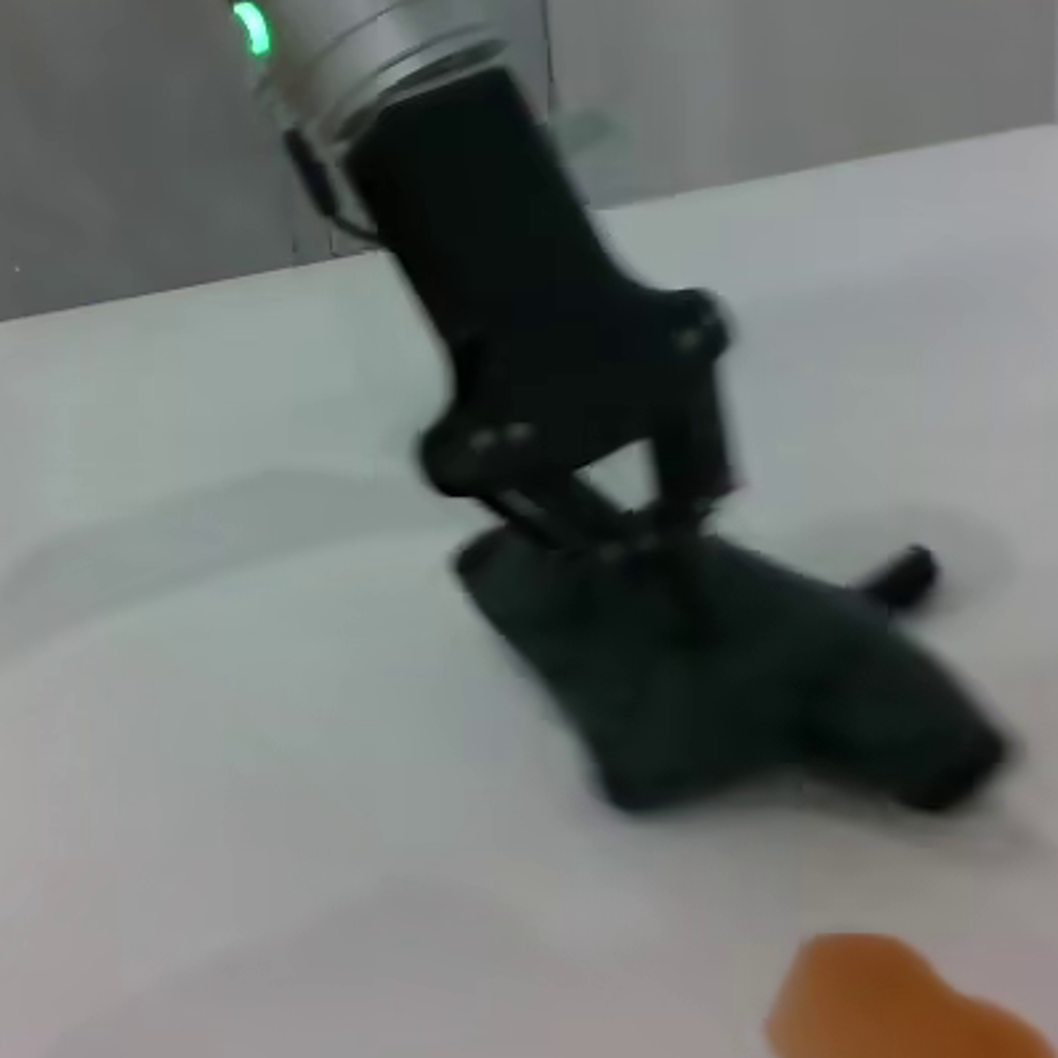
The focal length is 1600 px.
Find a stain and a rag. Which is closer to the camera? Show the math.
Stain: at (910, 1019), depth ~ 32.0 cm
Rag: at (750, 689), depth ~ 37.1 cm
Depths: 32.0 < 37.1
Closer to the camera: stain
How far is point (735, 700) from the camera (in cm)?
37.1
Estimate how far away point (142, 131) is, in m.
1.978
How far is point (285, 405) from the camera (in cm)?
61.5
